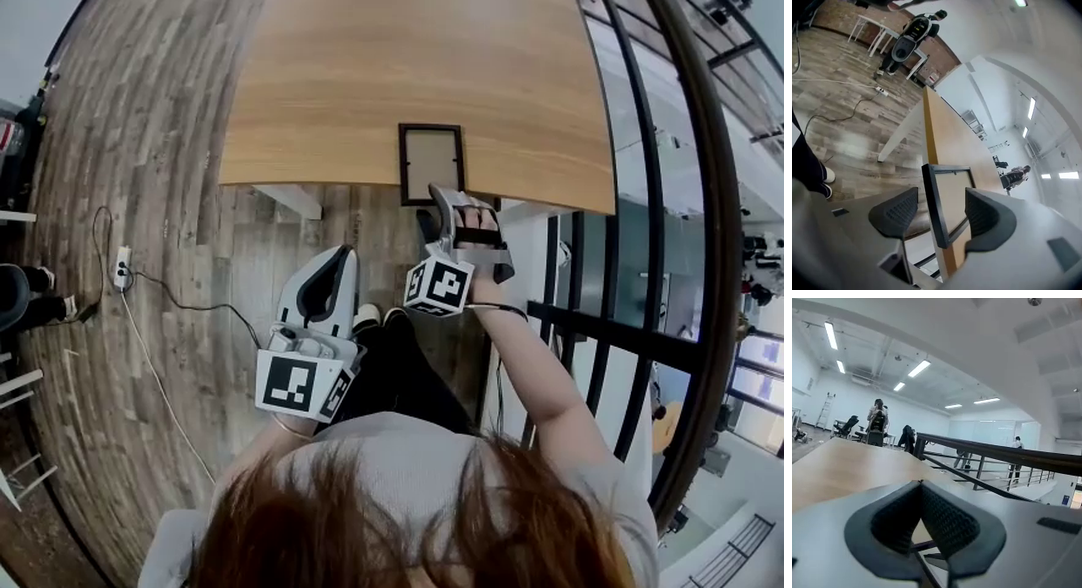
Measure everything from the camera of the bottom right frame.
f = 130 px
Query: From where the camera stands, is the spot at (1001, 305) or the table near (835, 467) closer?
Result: The table near (835, 467)
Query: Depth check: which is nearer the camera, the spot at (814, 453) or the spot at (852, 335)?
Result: The spot at (814, 453)
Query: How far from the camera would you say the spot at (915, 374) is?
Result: 380.3 cm
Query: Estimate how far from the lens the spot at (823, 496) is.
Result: 30.1 cm
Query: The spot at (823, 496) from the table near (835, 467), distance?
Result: 26.3 cm
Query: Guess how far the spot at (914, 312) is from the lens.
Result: 125.0 cm
